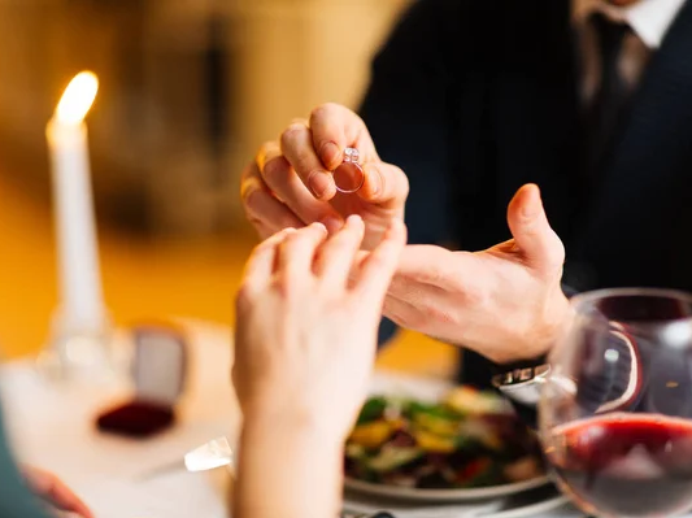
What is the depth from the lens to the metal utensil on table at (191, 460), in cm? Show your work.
Edge pixels: (136, 477), (234, 454)
Actual size across the line of sight ≈ 7.5 cm
Size in the image = √((234 - 136)² + (477 - 454)²) = 101 px
Focal length ≈ 950 px
Depth = focal length × actual size / size in the image = 950 × 7.5 / 101 = 70.5 cm
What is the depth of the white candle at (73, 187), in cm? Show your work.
Edge pixels: (71, 80), (79, 331)
Actual size across the line of sight ≈ 31.1 cm
Size in the image = √((79 - 71)² + (331 - 80)²) = 251 px
Depth = focal length × actual size / size in the image = 950 × 31.1 / 251 = 117.7 cm
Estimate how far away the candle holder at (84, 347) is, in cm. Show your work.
Edge pixels: (37, 360), (118, 360)
Actual size across the line of sight ≈ 10.2 cm
Size in the image = 118 - 37 = 81 px
Depth = focal length × actual size / size in the image = 950 × 10.2 / 81 = 119.6 cm
